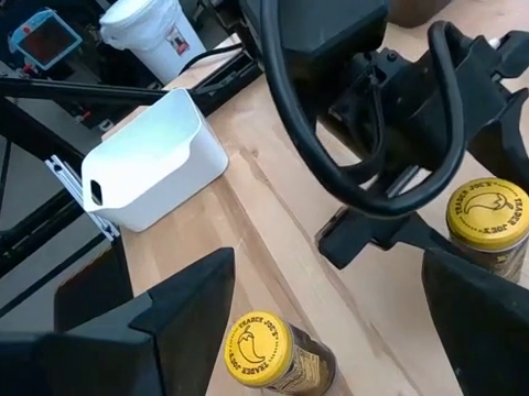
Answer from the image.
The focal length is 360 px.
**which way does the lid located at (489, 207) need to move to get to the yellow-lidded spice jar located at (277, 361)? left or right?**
Left

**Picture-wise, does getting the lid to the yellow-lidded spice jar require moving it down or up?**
Down

